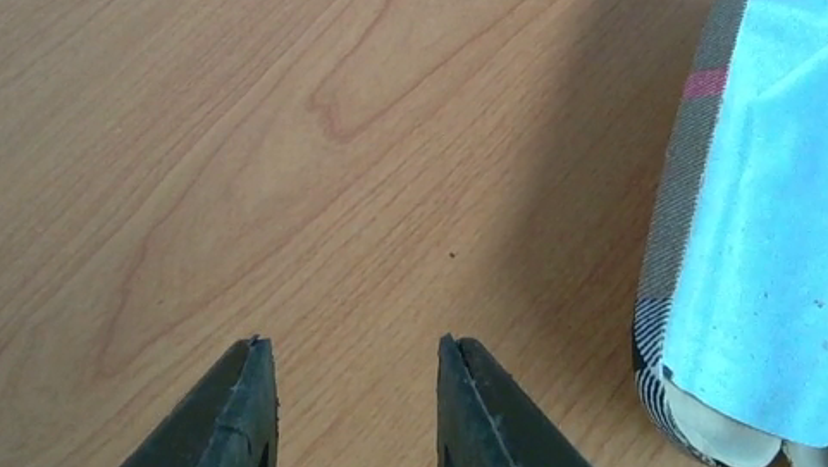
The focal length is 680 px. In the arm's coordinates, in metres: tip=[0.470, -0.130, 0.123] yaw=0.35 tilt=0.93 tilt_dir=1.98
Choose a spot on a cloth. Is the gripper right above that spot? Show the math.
Cloth: at (773, 238)
Where the gripper would land: (386, 440)
Offset right in the image ≈ 0.114 m
Offset up in the image ≈ 0.051 m
Image right, in the arm's axes = (cos(yaw), sin(yaw)) = (cos(0.35), sin(0.35)) = (0.939, 0.343)
Image up, in the arm's axes = (-sin(yaw), cos(yaw)) = (-0.343, 0.939)
Move = offset right × image right + offset up × image up = 0.114 × (0.939, 0.343) + 0.051 × (-0.343, 0.939) = (0.090, 0.087) m
Goal = tip + move = (0.470, -0.130) + (0.090, 0.087) = (0.560, -0.043) m
Distance to move = √(0.090² + 0.087²) = 0.125 m
Lined up (within 0.02 m)? 0.125 ≥ 0.02, so no
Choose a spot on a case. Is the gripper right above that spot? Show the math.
Case: at (687, 238)
Where the gripper would land: (386, 440)
Offset right in the image ≈ 0.075 m
Offset up in the image ≈ 0.040 m
Image right, in the arm's axes = (cos(yaw), sin(yaw)) = (cos(0.35), sin(0.35)) = (0.939, 0.343)
Image up, in the arm's axes = (-sin(yaw), cos(yaw)) = (-0.343, 0.939)
Move = offset right × image right + offset up × image up = 0.075 × (0.939, 0.343) + 0.040 × (-0.343, 0.939) = (0.057, 0.063) m
Goal = tip + move = (0.470, -0.130) + (0.057, 0.063) = (0.527, -0.067) m
Distance to move = √(0.057² + 0.063²) = 0.085 m
Lined up (within 0.02 m)? 0.085 ≥ 0.02, so no
